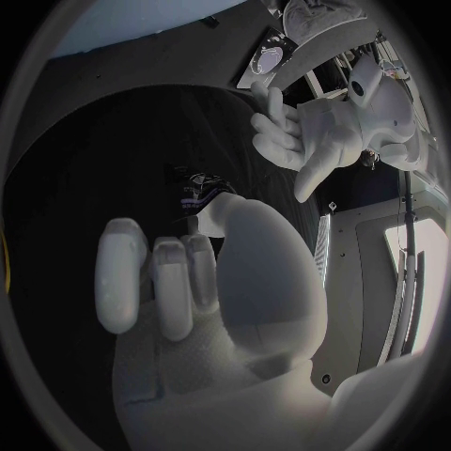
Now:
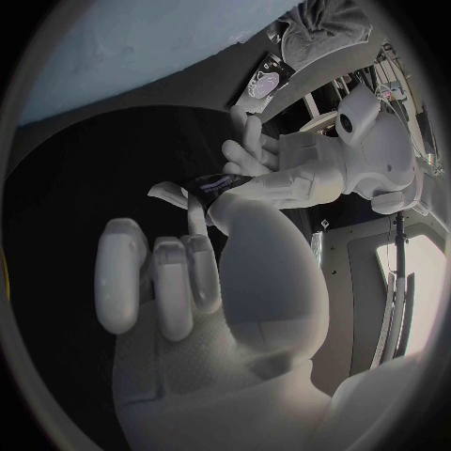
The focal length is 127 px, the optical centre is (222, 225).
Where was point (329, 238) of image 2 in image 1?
[337, 220]
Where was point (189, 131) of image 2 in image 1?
[192, 115]
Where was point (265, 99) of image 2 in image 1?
[269, 75]
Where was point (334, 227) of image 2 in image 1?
[341, 210]
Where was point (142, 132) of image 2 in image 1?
[145, 120]
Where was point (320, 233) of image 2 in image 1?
[328, 216]
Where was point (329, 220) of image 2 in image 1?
[336, 202]
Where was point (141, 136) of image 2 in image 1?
[145, 124]
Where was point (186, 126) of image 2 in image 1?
[189, 111]
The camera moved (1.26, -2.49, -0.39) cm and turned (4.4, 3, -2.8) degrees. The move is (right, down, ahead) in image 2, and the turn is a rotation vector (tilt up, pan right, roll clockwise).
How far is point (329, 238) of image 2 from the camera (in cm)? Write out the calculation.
Same point in image 1: (337, 220)
Lens distortion: too large to triangulate
Depth ≈ 203.3 cm
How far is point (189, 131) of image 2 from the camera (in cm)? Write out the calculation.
Same point in image 1: (192, 115)
Lens distortion: too large to triangulate
Depth ≈ 61.6 cm
